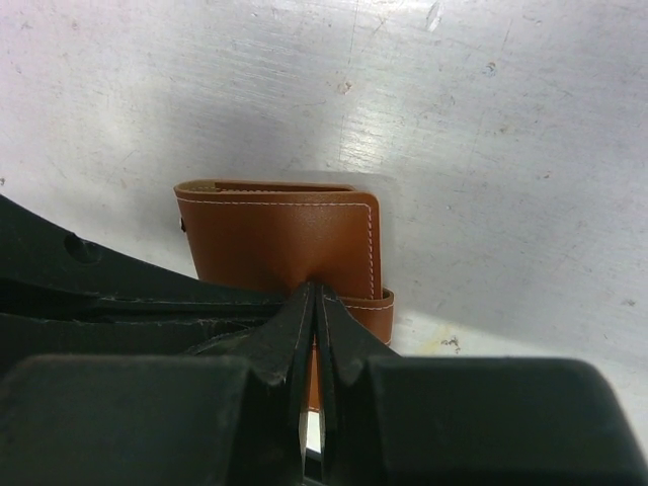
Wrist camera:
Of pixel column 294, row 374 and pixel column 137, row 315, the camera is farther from pixel column 137, row 315.
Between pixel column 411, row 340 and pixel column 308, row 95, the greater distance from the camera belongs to pixel column 411, row 340.
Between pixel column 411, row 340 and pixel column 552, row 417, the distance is 5.4 inches.
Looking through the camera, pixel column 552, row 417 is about 1.2 inches away.
